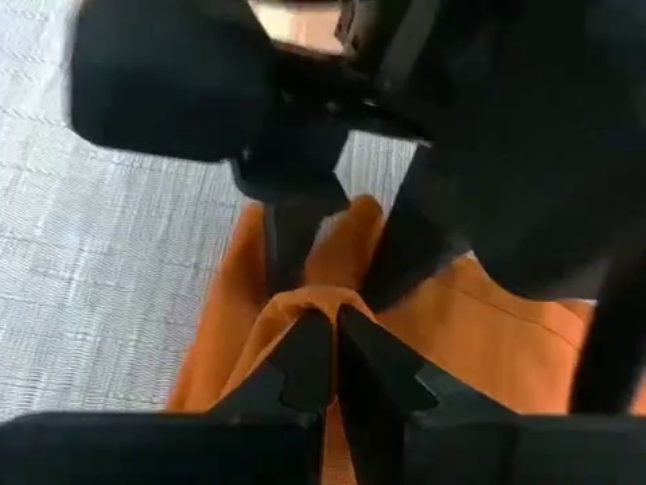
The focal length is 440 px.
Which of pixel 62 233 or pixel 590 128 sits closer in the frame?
pixel 590 128

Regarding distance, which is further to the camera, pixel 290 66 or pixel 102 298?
pixel 102 298

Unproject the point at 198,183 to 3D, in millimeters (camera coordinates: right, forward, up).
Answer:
(-57, 196, 27)

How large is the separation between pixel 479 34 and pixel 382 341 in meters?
0.066

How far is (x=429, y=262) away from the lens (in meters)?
0.162

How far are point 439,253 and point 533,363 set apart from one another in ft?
0.210

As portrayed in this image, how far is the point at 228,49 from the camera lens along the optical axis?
0.088m

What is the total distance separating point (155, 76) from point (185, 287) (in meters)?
0.113

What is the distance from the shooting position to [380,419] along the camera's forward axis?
0.226 feet

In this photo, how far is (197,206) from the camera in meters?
0.192

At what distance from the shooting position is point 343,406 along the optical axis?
0.299 ft

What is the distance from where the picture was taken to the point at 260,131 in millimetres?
100

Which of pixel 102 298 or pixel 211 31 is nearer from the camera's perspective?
pixel 211 31

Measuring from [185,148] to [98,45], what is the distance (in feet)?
0.085

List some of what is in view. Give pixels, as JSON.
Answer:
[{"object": "napkin", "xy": [316, 299]}]

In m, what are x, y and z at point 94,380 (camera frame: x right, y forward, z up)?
(-0.088, 0.160, -0.053)

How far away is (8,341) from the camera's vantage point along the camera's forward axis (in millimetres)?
156

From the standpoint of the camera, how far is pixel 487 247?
92 mm
